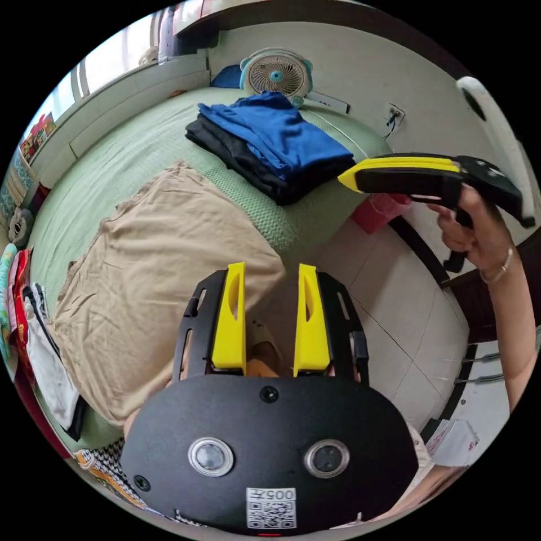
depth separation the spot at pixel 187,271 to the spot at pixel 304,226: 7 cm
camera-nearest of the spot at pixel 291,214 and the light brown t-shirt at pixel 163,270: the light brown t-shirt at pixel 163,270
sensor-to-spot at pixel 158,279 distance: 23 cm
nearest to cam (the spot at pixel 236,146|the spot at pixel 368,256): the spot at pixel 236,146
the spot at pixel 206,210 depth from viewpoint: 27 cm
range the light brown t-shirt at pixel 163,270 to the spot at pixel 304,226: 27 cm
